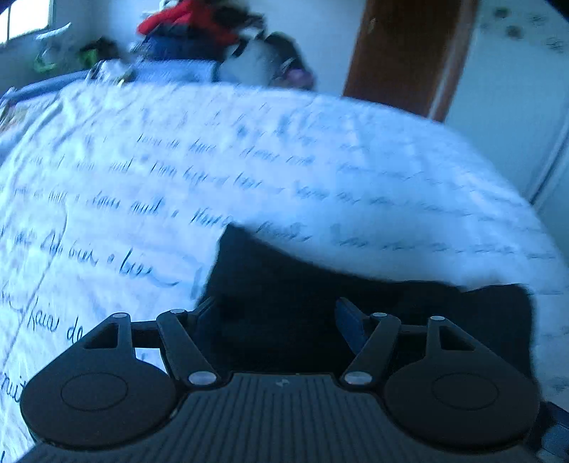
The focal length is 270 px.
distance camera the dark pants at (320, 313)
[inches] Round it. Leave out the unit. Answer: 6
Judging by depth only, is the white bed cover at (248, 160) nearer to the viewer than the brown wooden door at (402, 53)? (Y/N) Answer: Y
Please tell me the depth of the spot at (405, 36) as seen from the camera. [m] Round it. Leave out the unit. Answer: 1.61
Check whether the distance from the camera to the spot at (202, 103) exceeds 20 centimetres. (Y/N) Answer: Y
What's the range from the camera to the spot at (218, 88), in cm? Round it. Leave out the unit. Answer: 52
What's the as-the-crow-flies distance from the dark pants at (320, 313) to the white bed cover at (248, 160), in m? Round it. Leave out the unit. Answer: 0.21
